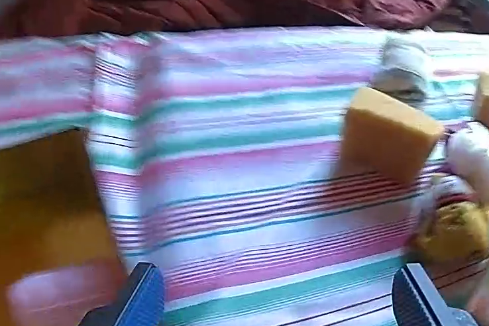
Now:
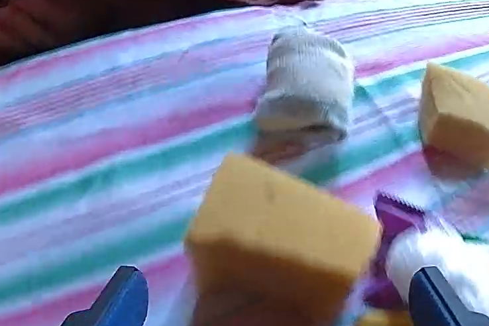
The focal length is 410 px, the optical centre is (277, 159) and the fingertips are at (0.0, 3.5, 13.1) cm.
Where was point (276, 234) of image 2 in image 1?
[391, 114]
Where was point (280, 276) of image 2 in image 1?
[391, 140]
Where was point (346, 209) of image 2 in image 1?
[428, 118]
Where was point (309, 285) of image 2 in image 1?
[405, 143]
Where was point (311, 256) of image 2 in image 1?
[409, 124]
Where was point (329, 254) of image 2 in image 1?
[419, 125]
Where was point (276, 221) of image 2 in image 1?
[391, 110]
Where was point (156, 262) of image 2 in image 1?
[312, 142]
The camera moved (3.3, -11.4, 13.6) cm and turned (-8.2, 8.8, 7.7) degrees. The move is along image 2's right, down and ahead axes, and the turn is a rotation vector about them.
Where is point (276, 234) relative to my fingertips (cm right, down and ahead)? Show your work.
Same point in image 1: (391, 114)
Lens distortion: small
Without the rotation = (391, 114) rotated by (8.2, -8.8, -7.7) degrees = (317, 45)
Shift in y = 45 − 234 = -189 px
Pixels from centre = 45 − 159 = -114 px
Depth = (focal length × move down − pixels from centre × move ahead) ÷ shift = (410 × (-11.4) − (-114) × 13.6) ÷ (-189) = (-4674 − (-1550.4)) ÷ (-189) = -3123.6 ÷ (-189) = 16.5 cm
Right of the camera = (x − centre x) × depth ÷ focal length = (276 − 277) × 16.5 ÷ 410 = 0.0 cm
Down from the camera = (y − centre y) × depth ÷ focal length = (234 − 159) × 16.5 ÷ 410 = 3.0 cm
Offset = (right, down, depth) − fingertips = (0.0, 3.0, 16.5) − (0.0, 3.5, 13.1) = (0.0, -0.5, 3.4) cm
Between the fingers? no
